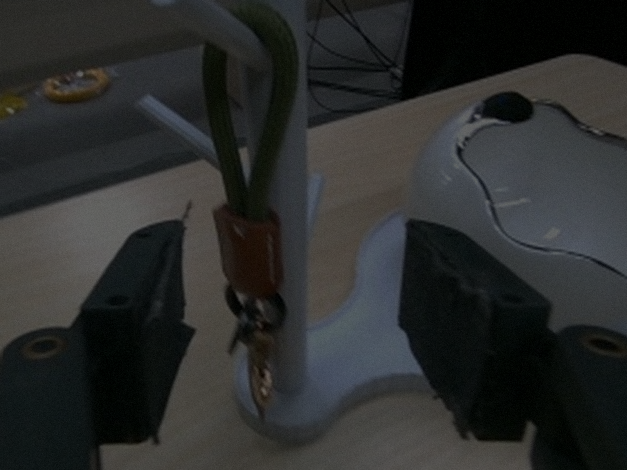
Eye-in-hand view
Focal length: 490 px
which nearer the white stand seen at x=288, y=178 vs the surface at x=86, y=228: the white stand seen at x=288, y=178
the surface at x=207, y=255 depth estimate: 343 mm
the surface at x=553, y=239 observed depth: 317 mm
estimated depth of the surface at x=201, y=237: 357 mm
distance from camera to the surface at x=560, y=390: 66 mm
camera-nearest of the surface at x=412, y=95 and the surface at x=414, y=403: the surface at x=414, y=403
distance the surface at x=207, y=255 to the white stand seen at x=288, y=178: 198 mm
